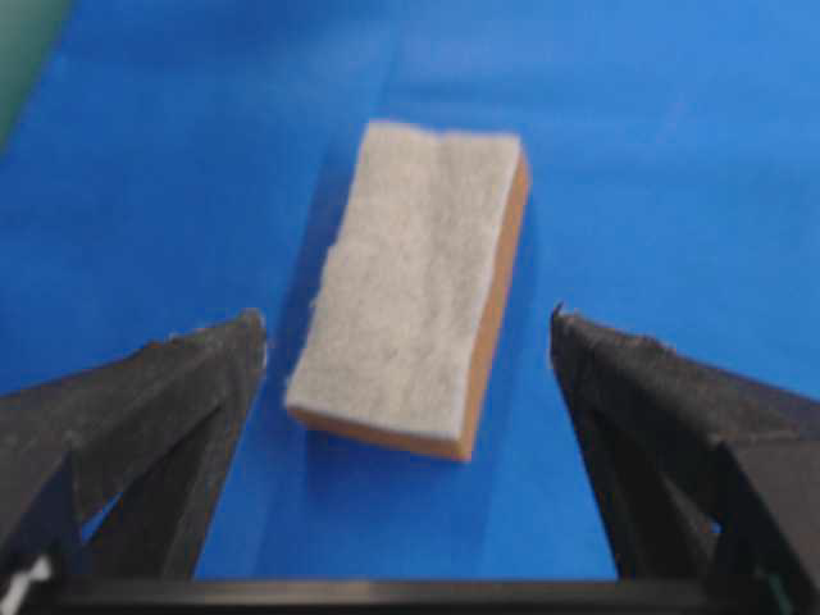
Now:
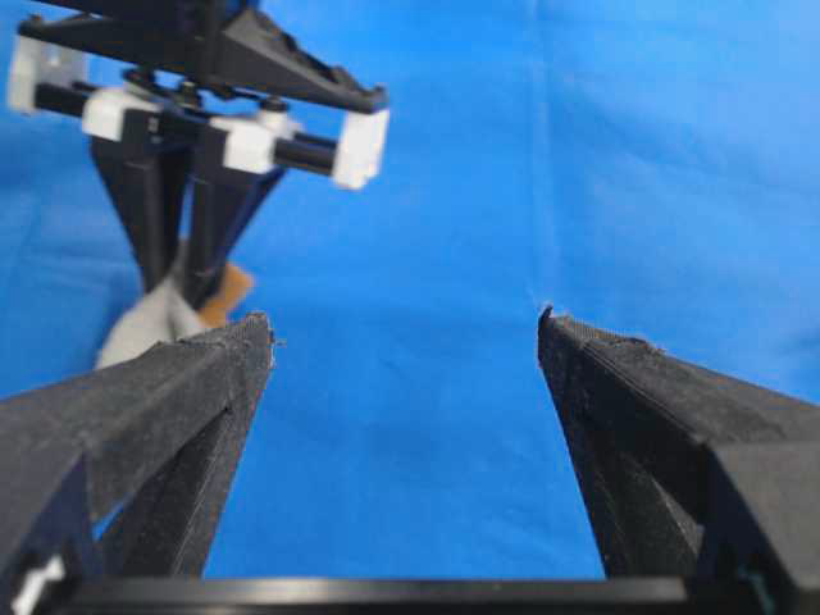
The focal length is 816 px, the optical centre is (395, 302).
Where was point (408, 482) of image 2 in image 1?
out of view
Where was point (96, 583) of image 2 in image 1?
on the gripper
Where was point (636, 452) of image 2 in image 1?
on the gripper
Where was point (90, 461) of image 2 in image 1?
on the gripper
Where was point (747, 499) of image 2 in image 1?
on the gripper
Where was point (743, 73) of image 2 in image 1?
out of view
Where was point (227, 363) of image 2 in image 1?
on the gripper
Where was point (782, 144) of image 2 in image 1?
out of view
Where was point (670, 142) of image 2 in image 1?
out of view
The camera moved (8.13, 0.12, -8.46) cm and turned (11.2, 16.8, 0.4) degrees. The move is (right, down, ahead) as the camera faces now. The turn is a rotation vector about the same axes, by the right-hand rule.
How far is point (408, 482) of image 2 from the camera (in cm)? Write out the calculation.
Match in image 1: out of view, so can't triangulate
Depth by eye ≈ 33.0 cm
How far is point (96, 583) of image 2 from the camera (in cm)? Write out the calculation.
Match in image 1: it moves with the camera, so can't triangulate
Depth by eye ≈ 9.4 cm
